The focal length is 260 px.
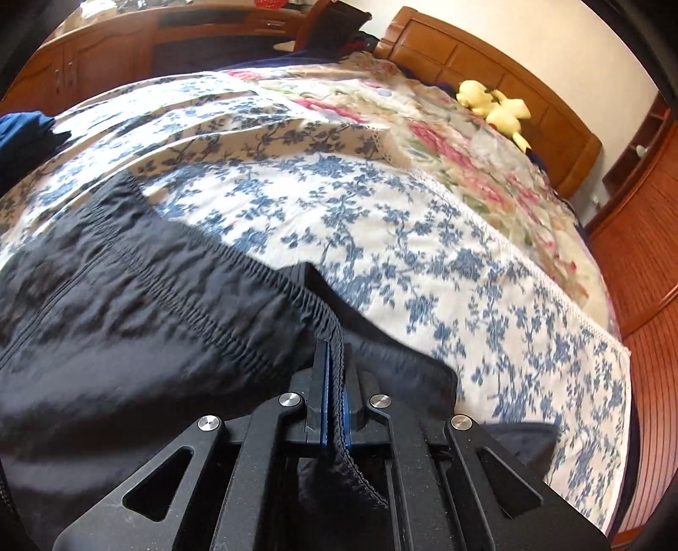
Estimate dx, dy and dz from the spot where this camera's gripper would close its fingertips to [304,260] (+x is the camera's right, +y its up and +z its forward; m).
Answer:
(-0.026, 0.056, 0.107)

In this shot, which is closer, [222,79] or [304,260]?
[304,260]

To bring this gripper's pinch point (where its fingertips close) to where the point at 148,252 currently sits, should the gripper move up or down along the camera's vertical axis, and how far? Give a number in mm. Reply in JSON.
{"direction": "up", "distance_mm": 55}

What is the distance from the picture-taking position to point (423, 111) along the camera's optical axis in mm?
781

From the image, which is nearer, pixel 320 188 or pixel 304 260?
pixel 304 260

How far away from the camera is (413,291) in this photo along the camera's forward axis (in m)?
0.256

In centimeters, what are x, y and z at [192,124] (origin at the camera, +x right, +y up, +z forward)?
(-19.6, 22.1, 28.1)

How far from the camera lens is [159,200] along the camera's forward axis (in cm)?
21.5

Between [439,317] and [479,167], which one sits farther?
[479,167]

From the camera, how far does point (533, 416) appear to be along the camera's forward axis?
8.14 inches

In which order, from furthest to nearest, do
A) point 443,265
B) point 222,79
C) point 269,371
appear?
1. point 222,79
2. point 443,265
3. point 269,371

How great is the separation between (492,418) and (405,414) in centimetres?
20.8

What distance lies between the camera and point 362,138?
1.217 feet

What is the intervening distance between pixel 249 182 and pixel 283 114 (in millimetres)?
219

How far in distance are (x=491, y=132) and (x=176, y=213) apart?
1.277 metres

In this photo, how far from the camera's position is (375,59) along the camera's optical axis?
3.126ft

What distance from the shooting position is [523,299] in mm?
314

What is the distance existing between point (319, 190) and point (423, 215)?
14.9cm

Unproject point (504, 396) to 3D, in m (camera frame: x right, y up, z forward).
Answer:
(0.182, -0.122, 0.213)

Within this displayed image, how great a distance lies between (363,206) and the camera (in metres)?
0.308

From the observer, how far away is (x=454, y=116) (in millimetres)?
892

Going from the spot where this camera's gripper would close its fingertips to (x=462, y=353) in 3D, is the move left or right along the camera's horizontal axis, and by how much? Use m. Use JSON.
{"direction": "right", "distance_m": 0.130}

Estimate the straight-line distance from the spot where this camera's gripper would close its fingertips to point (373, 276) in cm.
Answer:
13.5

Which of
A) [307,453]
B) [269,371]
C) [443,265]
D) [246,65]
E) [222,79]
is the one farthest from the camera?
[246,65]

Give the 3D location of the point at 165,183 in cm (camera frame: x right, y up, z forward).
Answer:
(-18.1, 10.6, 22.7)

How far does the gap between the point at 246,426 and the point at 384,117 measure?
0.705m

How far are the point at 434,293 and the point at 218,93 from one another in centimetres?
51.6
